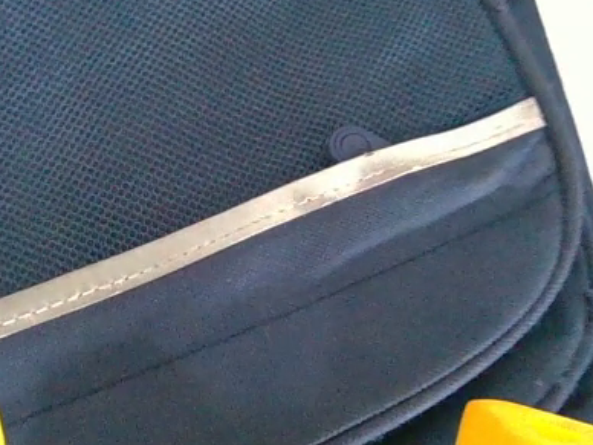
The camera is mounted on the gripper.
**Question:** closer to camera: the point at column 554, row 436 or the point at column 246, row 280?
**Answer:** The point at column 554, row 436.

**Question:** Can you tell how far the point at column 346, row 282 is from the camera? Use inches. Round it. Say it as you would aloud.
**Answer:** Six inches.

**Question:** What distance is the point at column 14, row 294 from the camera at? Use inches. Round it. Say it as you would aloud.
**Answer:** Five inches.

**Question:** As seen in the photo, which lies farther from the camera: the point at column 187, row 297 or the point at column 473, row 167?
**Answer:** The point at column 473, row 167.

